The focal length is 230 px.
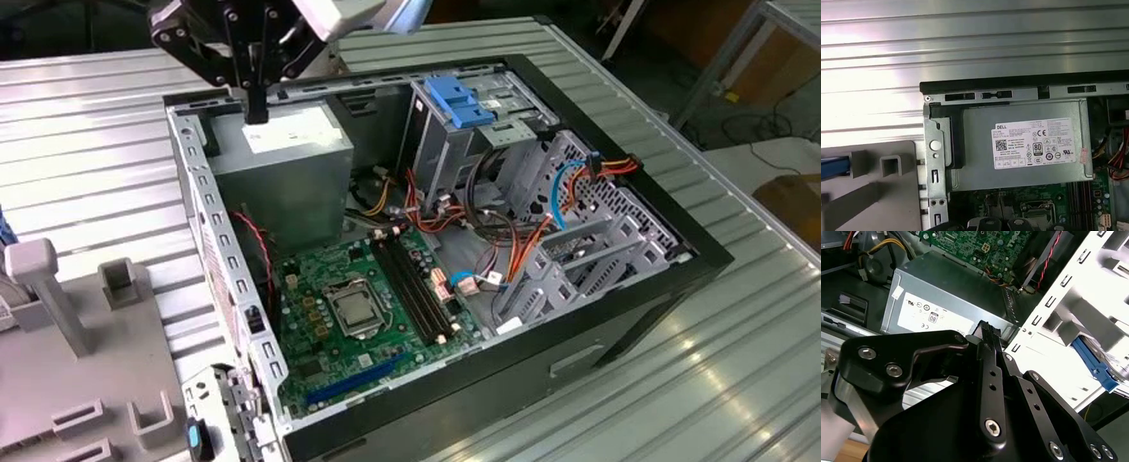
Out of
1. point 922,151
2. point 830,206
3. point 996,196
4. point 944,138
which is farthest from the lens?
point 922,151

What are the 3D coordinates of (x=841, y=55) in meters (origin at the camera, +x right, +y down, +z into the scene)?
(-0.219, -0.099, 0.386)

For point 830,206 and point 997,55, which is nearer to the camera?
point 830,206

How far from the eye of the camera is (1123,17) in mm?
381

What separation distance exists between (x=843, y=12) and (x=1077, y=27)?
39.1 centimetres

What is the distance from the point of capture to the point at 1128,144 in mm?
353

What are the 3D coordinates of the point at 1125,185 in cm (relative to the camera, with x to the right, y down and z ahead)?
(24.2, 11.2, 35.7)

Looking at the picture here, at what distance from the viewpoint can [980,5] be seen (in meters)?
0.386

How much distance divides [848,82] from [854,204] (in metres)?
0.197

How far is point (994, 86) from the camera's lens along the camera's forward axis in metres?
0.207

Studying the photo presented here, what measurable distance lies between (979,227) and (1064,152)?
0.444 ft

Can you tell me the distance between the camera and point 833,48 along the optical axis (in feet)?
1.269

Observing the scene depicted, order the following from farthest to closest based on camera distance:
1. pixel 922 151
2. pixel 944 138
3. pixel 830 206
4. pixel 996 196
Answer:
pixel 922 151 → pixel 996 196 → pixel 830 206 → pixel 944 138

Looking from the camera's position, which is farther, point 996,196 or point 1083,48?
point 1083,48

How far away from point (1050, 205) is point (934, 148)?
0.235 meters

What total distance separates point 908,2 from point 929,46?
83 millimetres

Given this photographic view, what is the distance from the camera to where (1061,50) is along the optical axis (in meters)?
0.379

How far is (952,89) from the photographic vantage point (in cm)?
20.7

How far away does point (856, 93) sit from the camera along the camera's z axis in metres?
0.381

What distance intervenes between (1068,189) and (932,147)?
0.245 metres

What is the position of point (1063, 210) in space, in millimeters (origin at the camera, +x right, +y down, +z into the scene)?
(136, 146, 345)

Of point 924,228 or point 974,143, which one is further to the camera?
point 924,228

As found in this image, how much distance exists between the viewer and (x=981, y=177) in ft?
0.700
